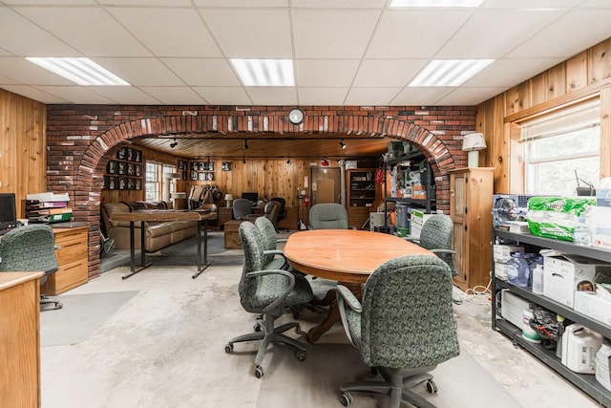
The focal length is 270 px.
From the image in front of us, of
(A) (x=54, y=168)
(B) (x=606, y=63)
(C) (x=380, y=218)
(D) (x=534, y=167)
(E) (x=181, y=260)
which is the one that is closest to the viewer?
(B) (x=606, y=63)

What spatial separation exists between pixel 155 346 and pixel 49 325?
1.24 m

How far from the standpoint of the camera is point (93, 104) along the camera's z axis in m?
3.94

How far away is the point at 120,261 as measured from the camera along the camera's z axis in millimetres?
4781

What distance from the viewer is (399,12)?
1947 mm

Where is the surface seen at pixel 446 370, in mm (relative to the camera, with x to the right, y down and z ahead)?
(1010, 1192, 1956)

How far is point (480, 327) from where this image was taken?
8.54 ft

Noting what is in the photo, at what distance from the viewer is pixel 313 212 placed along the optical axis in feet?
13.9

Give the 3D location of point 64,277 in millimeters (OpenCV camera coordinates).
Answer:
(-3043, 928, 3441)

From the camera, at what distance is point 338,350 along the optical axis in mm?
2209

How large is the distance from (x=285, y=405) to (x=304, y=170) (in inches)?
320

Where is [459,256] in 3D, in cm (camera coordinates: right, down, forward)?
(204, 69, 360)

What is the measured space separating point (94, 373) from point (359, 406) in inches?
71.9

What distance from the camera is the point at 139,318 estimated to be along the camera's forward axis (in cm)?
275

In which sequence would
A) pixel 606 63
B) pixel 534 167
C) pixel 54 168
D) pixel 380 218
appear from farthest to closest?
1. pixel 380 218
2. pixel 54 168
3. pixel 534 167
4. pixel 606 63

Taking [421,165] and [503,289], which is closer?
[503,289]

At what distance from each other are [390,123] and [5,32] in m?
4.10

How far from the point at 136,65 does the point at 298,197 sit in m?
6.89

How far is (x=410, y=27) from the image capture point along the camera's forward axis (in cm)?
212

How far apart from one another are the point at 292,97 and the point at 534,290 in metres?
3.28

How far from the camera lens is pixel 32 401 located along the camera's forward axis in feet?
4.30

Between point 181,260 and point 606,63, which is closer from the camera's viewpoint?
point 606,63
